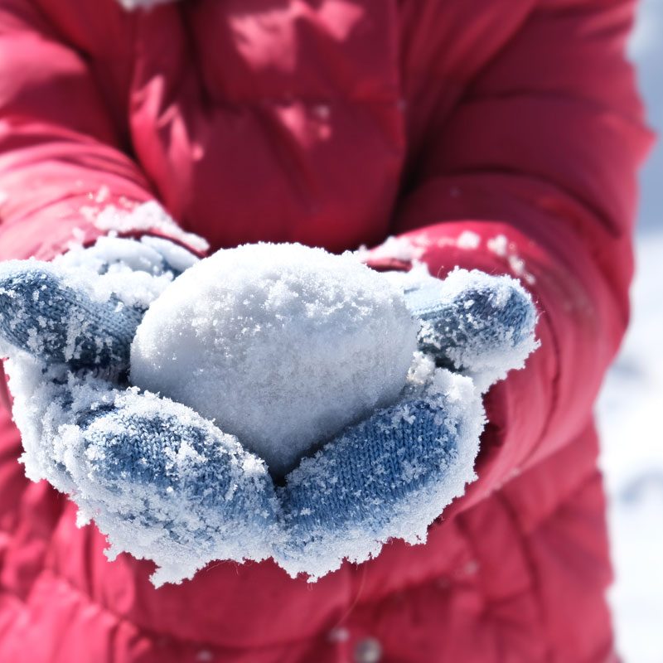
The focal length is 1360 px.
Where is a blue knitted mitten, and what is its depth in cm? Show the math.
Position in the image: (113, 419)
Edge pixels: (21, 262), (215, 557)
Size in the image = sqrt((215 - 21)**2 + (557 - 262)**2) = 353 px
Physical size ~ 11.3 cm
Distance = focal length * physical size / size in the image = 1360 * 11.3 / 353 = 43.5 cm
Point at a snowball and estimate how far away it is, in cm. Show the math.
Position in the image: (278, 345)
Edge pixels: (133, 347), (415, 345)
Size in the image = sqrt((415 - 133)**2 + (347 - 345)**2) = 282 px
Physical size ~ 9.4 cm
Distance = focal length * physical size / size in the image = 1360 * 9.4 / 282 = 45.3 cm
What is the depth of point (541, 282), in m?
0.55
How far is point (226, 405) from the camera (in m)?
0.45
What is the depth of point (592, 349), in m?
0.57
